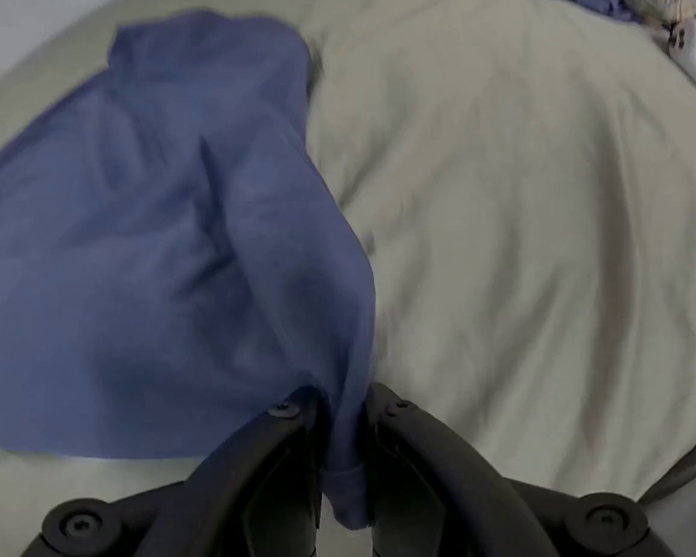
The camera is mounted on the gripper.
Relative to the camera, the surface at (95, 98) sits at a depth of 23 cm.
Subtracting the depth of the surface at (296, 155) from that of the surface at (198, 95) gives 3 cm.
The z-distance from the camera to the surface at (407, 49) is 22 cm.
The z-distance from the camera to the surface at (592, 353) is 12 cm.
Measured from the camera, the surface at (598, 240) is 14 cm away.
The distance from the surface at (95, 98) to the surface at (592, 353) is 40 cm.
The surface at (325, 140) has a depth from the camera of 19 cm.
